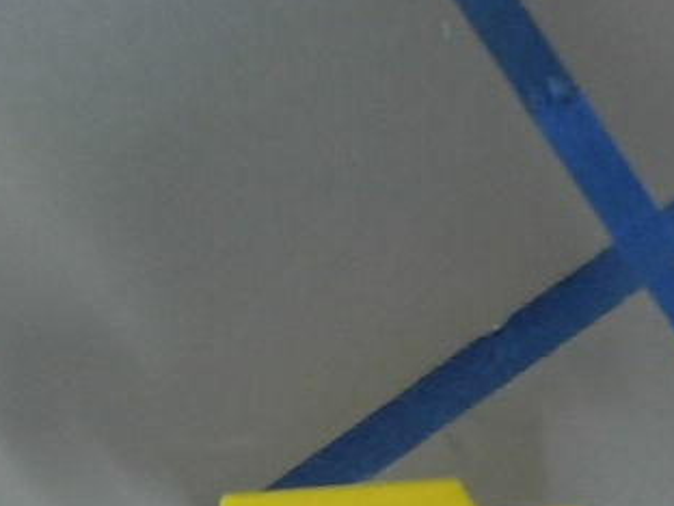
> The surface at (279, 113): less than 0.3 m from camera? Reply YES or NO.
YES
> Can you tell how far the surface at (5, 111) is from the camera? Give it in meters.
0.189 m.
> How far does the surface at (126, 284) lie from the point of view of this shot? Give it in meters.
0.190 m or so.
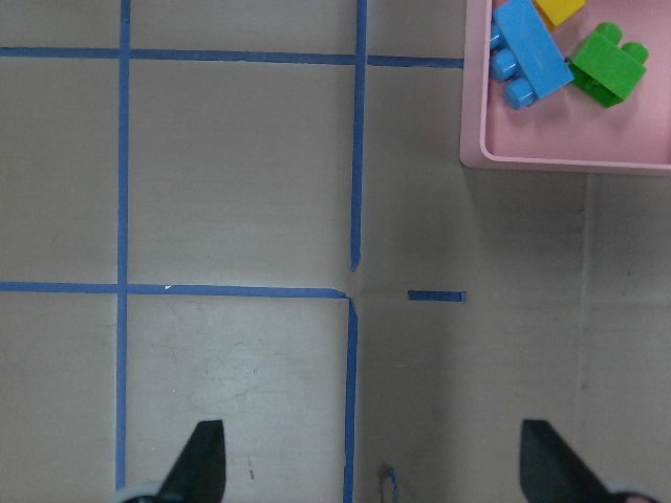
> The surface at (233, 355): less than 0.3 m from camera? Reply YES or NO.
NO
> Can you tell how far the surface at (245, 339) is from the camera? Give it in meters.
0.507 m.
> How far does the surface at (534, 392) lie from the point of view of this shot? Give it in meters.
0.510 m or so.
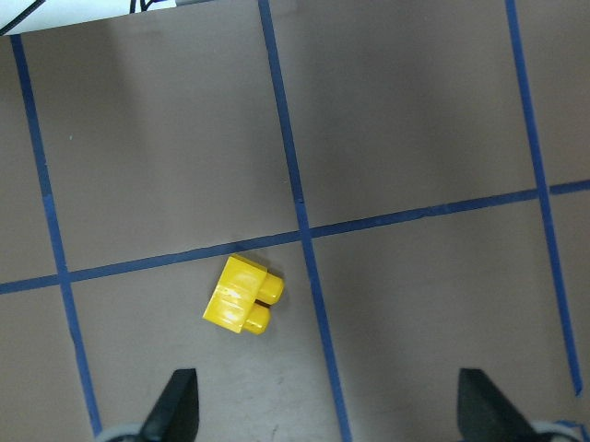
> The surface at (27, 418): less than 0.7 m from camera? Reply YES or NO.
YES
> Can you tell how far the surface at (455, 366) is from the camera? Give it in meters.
0.428 m.
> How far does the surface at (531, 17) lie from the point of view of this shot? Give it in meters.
0.422 m or so.
